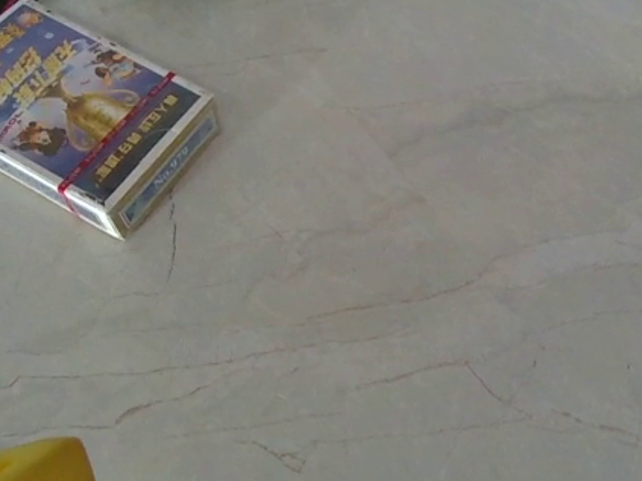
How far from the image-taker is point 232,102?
0.244 metres

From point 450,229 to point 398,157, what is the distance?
3.7 centimetres

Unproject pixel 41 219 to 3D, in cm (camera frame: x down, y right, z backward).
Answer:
(-0.7, -9.7, -21.8)

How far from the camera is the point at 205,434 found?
7.38 inches

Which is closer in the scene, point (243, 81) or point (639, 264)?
point (639, 264)

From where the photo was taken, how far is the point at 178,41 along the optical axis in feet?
0.842

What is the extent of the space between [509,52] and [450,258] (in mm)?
109

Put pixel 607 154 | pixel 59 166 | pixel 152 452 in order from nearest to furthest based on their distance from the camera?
1. pixel 152 452
2. pixel 59 166
3. pixel 607 154

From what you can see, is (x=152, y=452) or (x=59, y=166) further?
(x=59, y=166)

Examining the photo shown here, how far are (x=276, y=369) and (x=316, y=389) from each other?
0.014 meters

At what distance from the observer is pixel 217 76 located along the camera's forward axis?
24.9cm

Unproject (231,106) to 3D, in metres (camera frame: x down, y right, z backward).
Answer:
(-0.053, -0.035, -0.243)

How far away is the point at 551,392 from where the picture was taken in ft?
0.641

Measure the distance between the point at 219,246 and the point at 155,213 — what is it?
2.7 cm

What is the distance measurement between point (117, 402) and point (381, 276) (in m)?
0.095

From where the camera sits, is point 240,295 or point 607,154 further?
point 607,154

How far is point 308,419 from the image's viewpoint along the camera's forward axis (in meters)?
0.190

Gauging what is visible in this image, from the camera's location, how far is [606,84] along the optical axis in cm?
25.7

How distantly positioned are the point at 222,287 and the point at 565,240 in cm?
12.9

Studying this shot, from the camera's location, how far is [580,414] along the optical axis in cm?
19.2

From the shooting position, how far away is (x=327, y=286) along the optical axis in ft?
0.690

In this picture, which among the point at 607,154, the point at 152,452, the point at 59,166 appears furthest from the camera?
the point at 607,154

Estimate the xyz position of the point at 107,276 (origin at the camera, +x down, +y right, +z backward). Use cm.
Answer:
(1.2, -7.2, -21.0)
